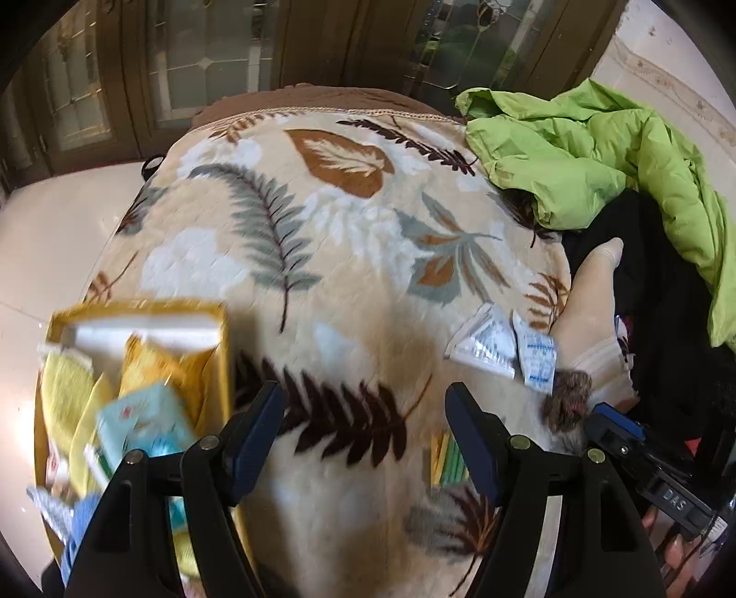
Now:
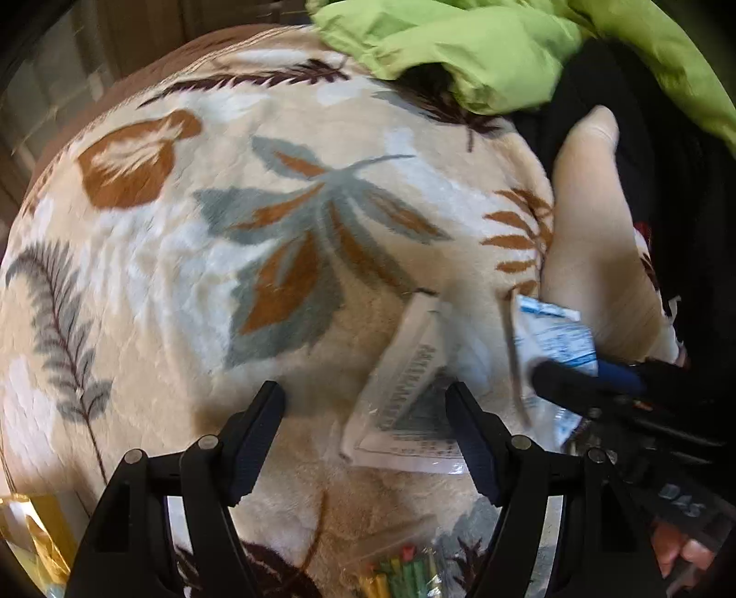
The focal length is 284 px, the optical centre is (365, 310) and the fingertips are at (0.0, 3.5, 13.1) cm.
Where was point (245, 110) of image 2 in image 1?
[417, 171]
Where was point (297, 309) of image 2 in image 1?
[441, 286]
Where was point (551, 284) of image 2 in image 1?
[556, 331]
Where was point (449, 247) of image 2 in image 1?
[508, 290]
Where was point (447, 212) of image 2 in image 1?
[511, 274]
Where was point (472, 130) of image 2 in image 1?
[536, 235]
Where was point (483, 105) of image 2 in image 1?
[547, 222]
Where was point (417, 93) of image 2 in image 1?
[511, 200]
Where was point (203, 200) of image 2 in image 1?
[399, 215]
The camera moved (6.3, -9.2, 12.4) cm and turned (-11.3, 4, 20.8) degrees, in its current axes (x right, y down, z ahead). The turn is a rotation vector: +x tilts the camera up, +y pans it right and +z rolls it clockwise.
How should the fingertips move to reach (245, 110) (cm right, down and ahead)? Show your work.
In image 1: (417, 171)
Lens distortion: too large to triangulate
Depth by eye ≈ 17.4 cm
Right of the camera ≈ -9.8 cm
Down from the camera ≈ -16.5 cm
From the fingertips = (right, down, depth) - fingertips = (-9.8, -16.5, 17.4) - (0.0, 3.5, 13.1) = (-9.8, -20.0, 4.3) cm
Would the fingertips close on that exact spot? no
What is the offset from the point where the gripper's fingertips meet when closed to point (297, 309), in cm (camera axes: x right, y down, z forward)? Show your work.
In image 1: (441, 286)
Lens distortion: small
Corrected for the turn = (441, 286) rotated by (11.3, -4, -20.8) degrees = (399, 207)
Shift in x = 399 - 297 = 102 px
Pixels from centre = 399 - 365 = 34 px
Depth = (focal length * move right - pixels from centre * move ahead) / shift = (284 * 6.3 - 34 * 12.4) / 102 = (1789.2 - 421.6) / 102 = 1367.6 / 102 = 13.4 cm
Right of the camera = (x - centre x) * depth / focal length = (297 - 365) * 13.4 / 284 = -3.2 cm
Down from the camera = (y - centre y) * depth / focal length = (309 - 310) * 13.4 / 284 = 0.0 cm
From the fingertips = (right, down, depth) - fingertips = (-3.2, 0.0, 13.4) - (0.0, 3.5, 13.1) = (-3.2, -3.5, 0.3) cm
Would the fingertips close on that exact spot? no
